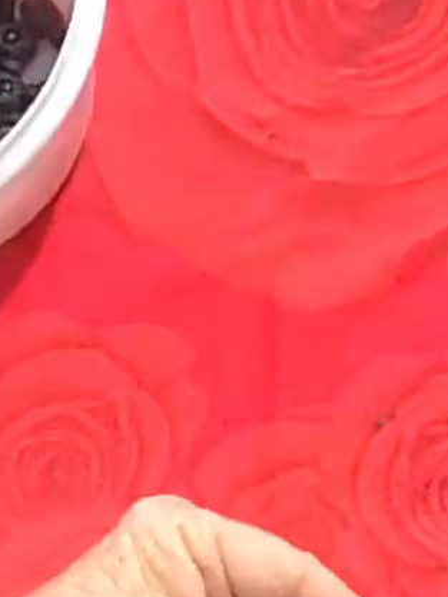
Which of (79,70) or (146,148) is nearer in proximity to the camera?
(79,70)

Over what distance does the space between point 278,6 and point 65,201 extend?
0.110m

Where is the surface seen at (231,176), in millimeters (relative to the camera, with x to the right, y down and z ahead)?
(2, -43, 356)

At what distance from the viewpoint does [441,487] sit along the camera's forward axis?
0.327 m

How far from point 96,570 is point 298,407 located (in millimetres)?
121

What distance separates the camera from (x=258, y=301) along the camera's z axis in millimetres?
346

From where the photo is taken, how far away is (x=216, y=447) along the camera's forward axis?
0.328 m

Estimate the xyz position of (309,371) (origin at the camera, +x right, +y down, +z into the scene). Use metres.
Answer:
(0.031, 0.027, 0.339)

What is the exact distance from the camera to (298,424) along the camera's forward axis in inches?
13.08

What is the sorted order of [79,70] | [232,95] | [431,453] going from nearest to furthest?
[79,70]
[431,453]
[232,95]

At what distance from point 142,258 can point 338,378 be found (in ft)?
0.275

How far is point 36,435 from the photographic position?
1.080 ft

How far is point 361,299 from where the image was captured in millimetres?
343

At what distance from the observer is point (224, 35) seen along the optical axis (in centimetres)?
37.2

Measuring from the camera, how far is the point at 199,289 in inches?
13.63

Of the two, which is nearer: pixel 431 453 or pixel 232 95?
pixel 431 453

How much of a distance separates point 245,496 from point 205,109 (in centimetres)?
14.4

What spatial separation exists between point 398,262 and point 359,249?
0.048ft

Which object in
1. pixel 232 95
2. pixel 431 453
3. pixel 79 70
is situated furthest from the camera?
pixel 232 95

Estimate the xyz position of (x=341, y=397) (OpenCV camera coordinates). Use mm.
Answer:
(42, 36, 336)

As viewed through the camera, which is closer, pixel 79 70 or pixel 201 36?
pixel 79 70

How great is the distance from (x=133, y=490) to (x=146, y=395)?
0.035 meters

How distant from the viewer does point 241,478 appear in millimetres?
325
